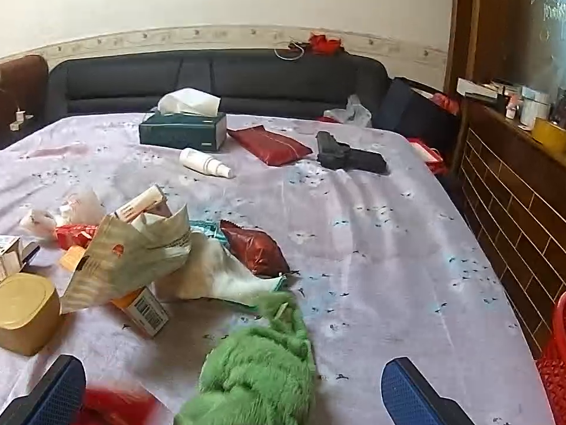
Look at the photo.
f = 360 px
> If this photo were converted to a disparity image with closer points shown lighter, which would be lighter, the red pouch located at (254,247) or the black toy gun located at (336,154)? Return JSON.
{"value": "the red pouch"}
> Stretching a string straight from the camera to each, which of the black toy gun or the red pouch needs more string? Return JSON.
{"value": "the black toy gun"}
